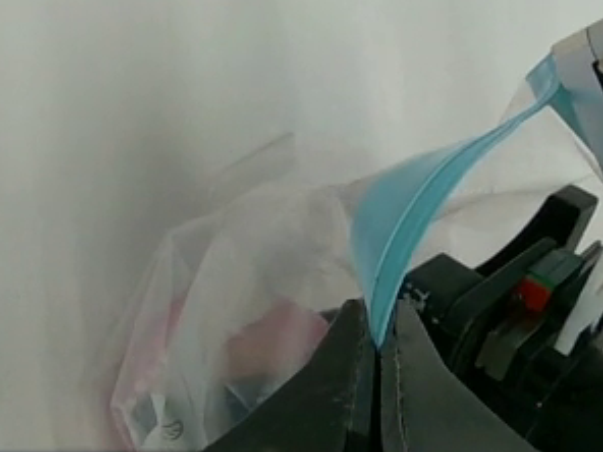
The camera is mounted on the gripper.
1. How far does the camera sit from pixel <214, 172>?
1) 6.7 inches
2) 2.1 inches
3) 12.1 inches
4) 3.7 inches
3) 12.1 inches
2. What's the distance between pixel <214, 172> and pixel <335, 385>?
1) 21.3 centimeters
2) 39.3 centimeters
1) 21.3 centimeters
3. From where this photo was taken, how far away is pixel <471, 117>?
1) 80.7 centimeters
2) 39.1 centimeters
2) 39.1 centimeters
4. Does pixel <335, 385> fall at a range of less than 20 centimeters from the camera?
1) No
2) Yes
2) Yes
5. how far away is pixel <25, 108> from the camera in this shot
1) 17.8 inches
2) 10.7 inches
2) 10.7 inches
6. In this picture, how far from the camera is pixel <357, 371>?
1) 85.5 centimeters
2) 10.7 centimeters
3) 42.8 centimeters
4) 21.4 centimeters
2) 10.7 centimeters
